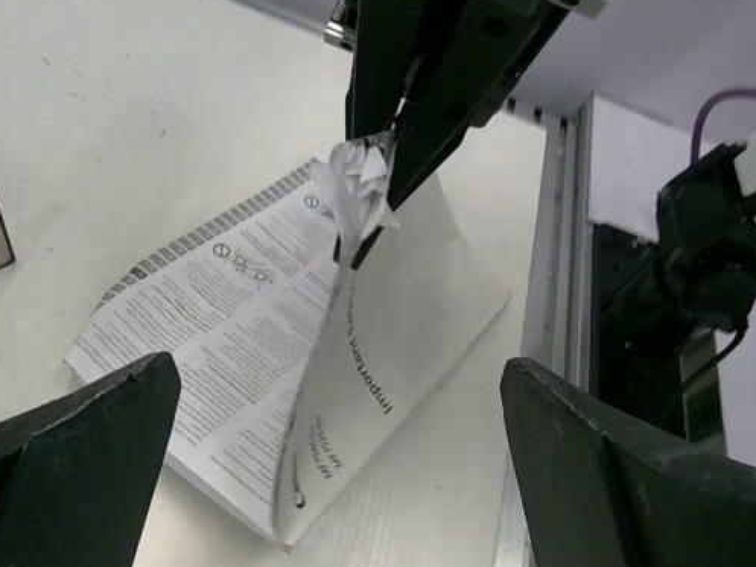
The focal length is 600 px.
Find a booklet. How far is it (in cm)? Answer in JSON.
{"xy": [259, 394], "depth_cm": 35.2}
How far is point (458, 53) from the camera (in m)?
0.183
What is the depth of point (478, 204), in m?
0.493
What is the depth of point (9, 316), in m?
0.338
